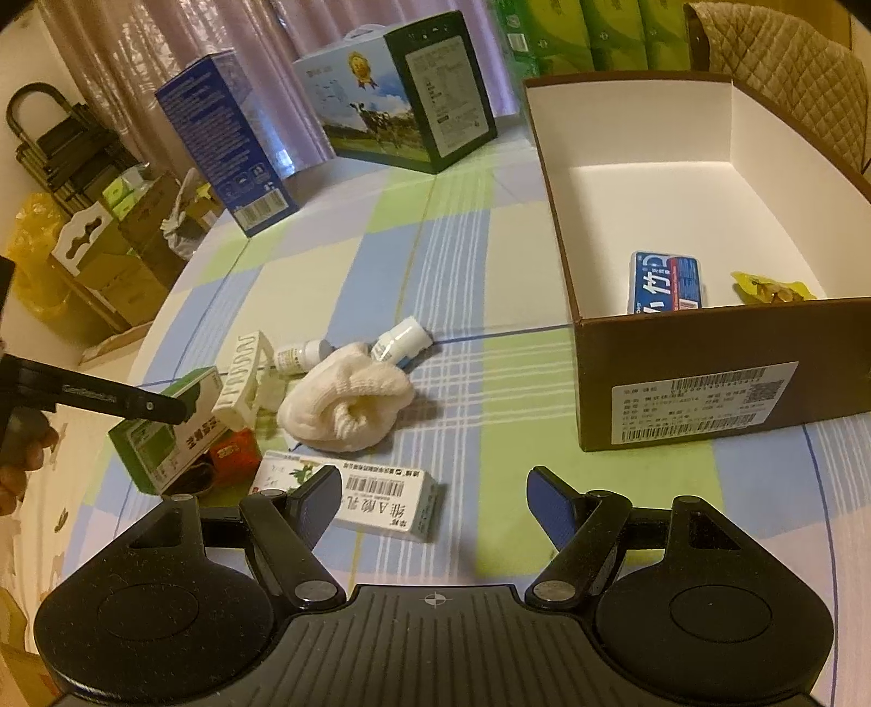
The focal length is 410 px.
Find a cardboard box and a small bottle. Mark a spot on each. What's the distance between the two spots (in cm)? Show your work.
Cardboard box: at (400, 94), depth ~ 39.6 cm
Small bottle: at (406, 340), depth ~ 30.3 cm
Offset across the image ~ 30.6 cm
Depth offset = 39.6 - 30.3 = 9.3 cm
Distance = sqrt(offset across the image**2 + depth offset**2) = sqrt(30.6**2 + 9.3**2) = 32.0 cm
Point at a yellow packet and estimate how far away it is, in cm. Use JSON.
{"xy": [766, 290], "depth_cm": 22.5}
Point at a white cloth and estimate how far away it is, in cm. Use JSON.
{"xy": [346, 406], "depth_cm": 25.1}
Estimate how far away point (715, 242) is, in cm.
28.9
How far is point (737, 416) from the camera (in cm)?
18.2
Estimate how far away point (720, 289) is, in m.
0.26
